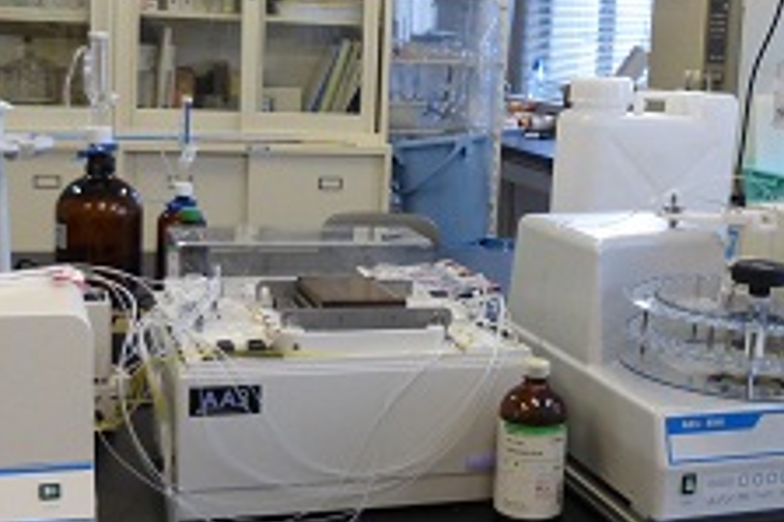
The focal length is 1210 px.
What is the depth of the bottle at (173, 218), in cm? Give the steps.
Opposite edges: (193, 187), (154, 278)
Real span ~ 18.6 cm
Span in pixels = sqrt((193 - 154)**2 + (278 - 187)**2) = 99 px
Depth = focal length * real span / span in pixels = 1210 * 18.6 / 99 = 227.3 cm
